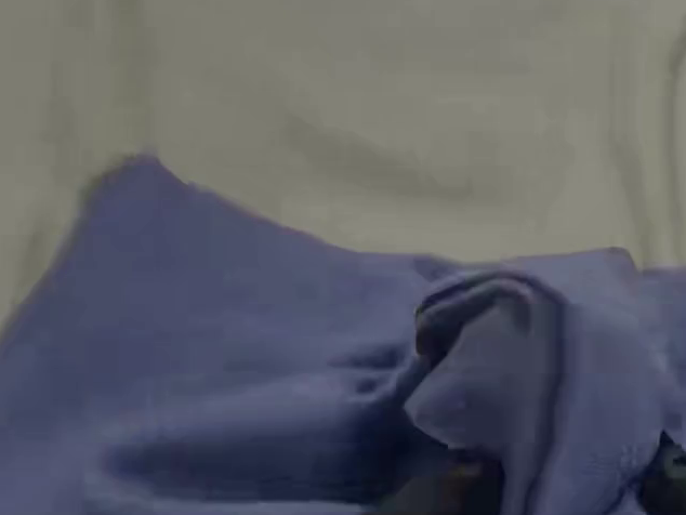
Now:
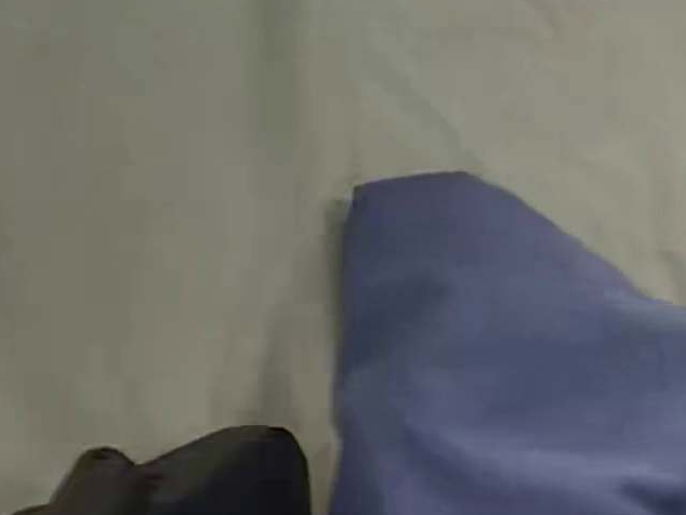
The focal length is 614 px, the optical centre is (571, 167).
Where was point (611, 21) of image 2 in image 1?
out of view
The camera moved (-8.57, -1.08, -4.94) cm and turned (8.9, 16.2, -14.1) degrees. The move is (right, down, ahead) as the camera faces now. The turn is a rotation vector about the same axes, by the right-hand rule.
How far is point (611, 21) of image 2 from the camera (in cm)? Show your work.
In image 1: out of view, so can't triangulate
Estimated depth ~ 37.7 cm
